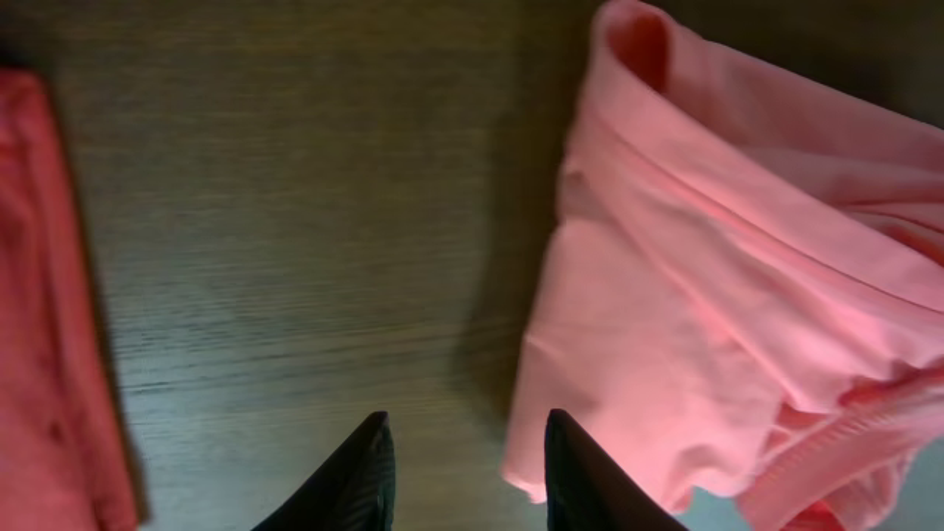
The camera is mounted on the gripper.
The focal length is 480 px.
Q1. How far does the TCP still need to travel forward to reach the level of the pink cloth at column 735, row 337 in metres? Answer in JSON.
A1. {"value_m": 0.074}

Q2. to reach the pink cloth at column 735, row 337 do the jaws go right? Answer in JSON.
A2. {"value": true}

